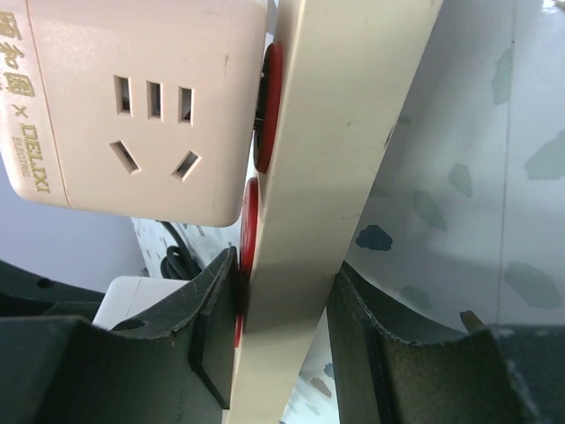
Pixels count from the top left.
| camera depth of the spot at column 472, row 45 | 8.9 cm |
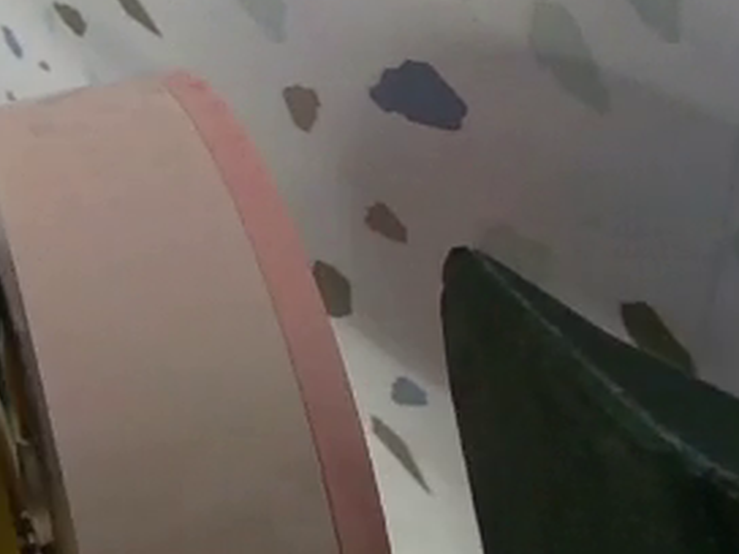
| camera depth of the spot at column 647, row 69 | 12.6 cm |
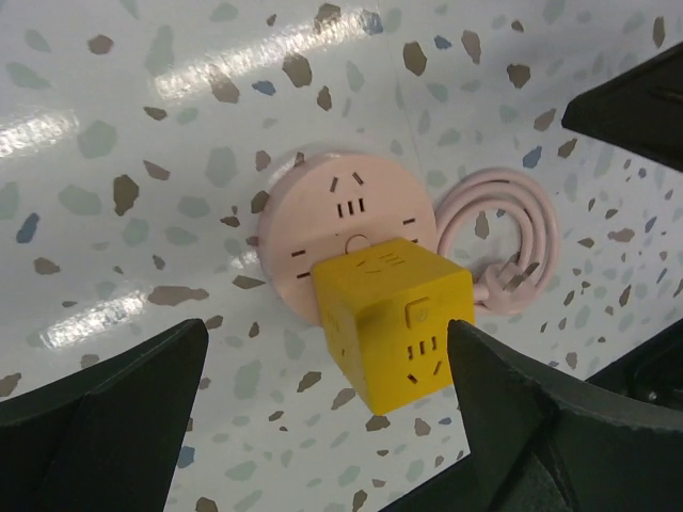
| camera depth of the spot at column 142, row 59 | 19.6 cm |
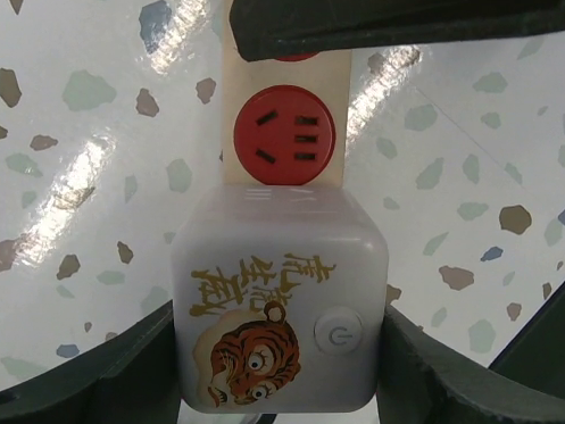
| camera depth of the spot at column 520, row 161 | 20.8 cm |
